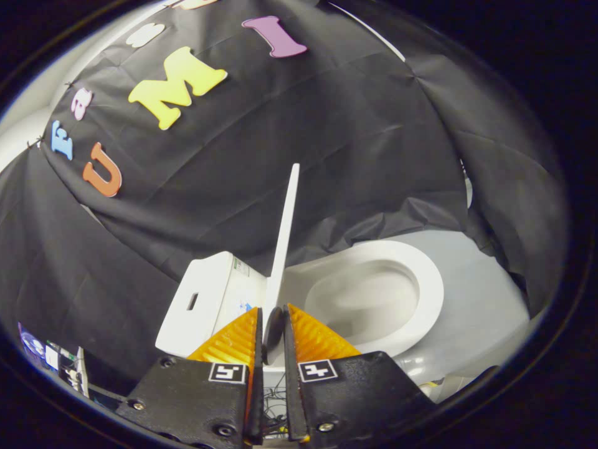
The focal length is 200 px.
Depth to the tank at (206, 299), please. 42.2 cm
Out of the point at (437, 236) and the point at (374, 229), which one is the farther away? The point at (374, 229)
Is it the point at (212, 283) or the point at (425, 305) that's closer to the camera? The point at (425, 305)
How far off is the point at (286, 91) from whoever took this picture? 64.0 cm
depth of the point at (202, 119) 66.7 cm
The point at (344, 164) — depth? 91.3 cm
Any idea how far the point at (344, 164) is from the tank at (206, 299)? 85.8 cm
